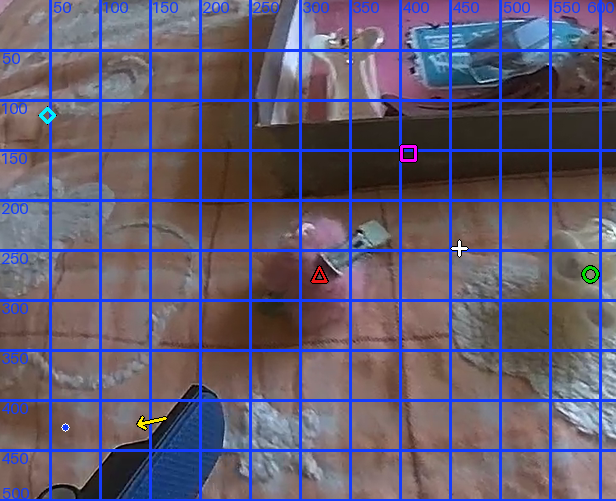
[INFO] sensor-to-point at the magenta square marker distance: 0.218 meters
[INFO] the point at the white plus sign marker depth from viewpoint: 0.205 meters
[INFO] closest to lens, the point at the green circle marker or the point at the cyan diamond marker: The point at the green circle marker
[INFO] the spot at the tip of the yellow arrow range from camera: 0.181 meters
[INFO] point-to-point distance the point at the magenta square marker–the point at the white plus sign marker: 0.047 meters
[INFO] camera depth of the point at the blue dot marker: 0.186 meters
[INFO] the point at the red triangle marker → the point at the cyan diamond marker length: 0.276 meters
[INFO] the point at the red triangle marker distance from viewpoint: 0.175 meters
